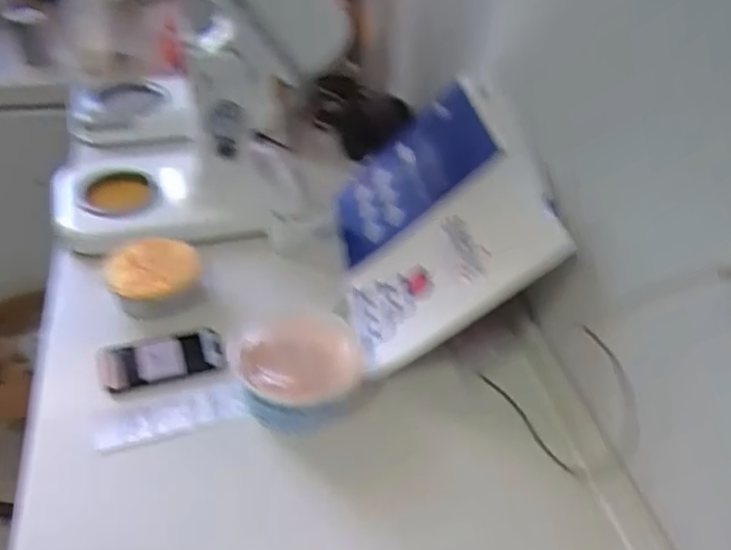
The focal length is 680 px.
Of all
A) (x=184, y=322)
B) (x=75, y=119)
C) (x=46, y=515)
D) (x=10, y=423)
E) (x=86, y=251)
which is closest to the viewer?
(x=46, y=515)

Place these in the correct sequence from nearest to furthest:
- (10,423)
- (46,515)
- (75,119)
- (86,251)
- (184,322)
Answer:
(46,515)
(184,322)
(86,251)
(75,119)
(10,423)

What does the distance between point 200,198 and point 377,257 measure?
309mm

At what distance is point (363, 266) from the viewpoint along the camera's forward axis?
3.429 feet

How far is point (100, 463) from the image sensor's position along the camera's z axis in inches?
30.71

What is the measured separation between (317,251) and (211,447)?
397 mm

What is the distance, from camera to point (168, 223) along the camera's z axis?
3.525 feet

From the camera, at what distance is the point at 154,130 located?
1.24m

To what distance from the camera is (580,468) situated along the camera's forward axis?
800 millimetres

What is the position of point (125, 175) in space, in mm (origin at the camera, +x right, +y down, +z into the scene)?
(-399, -166, 1132)

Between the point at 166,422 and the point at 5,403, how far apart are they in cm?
103.0

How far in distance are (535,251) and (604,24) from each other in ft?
1.94

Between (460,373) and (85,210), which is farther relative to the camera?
(85,210)

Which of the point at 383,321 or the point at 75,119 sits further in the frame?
the point at 75,119

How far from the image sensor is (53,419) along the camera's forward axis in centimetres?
80.5

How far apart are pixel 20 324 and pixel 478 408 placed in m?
1.29

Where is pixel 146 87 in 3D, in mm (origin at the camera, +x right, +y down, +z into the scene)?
(-431, -369, 1343)

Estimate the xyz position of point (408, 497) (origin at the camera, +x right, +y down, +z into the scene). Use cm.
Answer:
(5.2, 27.0, 82.7)

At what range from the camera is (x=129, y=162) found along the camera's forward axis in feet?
3.76

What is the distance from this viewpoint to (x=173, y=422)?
81.9cm

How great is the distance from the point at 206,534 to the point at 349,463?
0.19 meters

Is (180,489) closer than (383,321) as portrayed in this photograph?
Yes

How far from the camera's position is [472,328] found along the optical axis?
0.84 meters
